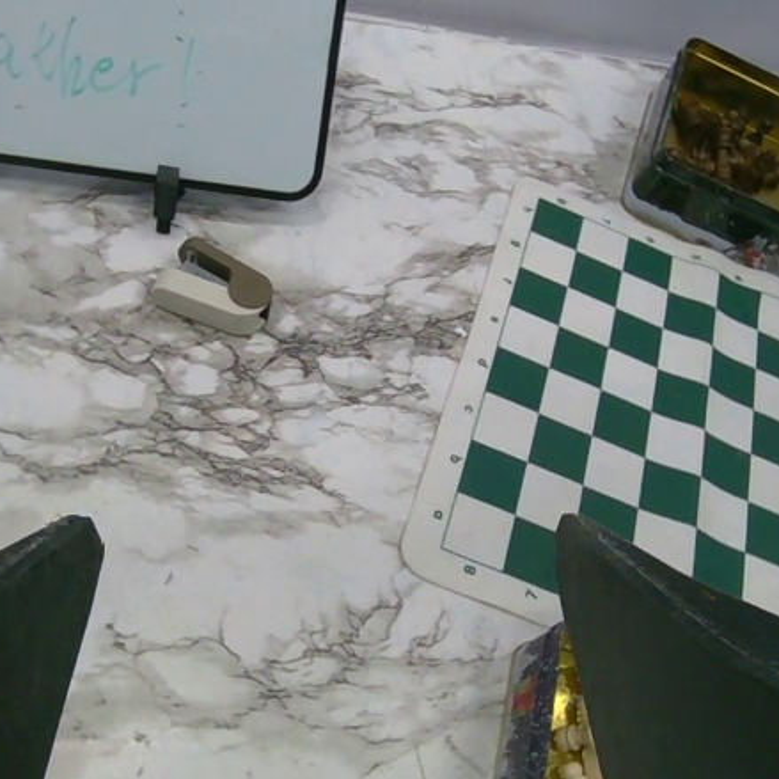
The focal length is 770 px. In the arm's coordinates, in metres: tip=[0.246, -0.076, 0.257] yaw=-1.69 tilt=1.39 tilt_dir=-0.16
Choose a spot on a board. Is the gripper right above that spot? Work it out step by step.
Board: at (112, 87)
Going straight down, the gripper lands at: (226, 731)
Error right in the picture ≈ -0.099 m
Error up in the picture ≈ 0.336 m
Picture right, in the arm's axes = (cos(yaw), sin(yaw)) = (cos(-1.69), sin(-1.69)) = (-0.119, -0.993)
Picture up, in the arm's axes = (-sin(yaw), cos(yaw)) = (0.993, -0.119)
Move = error right · picture right + error up · picture up = -0.099 · (-0.119, -0.993) + 0.336 · (0.993, -0.119) = (0.345, 0.058) m
New position = tip + move = (0.246, -0.076) + (0.345, 0.058) = (0.591, -0.018) m
Length of the move = √(0.345² + 0.058²) = 0.350 m
Lined up (within 0.02 m)? 0.350 ≥ 0.02, so no
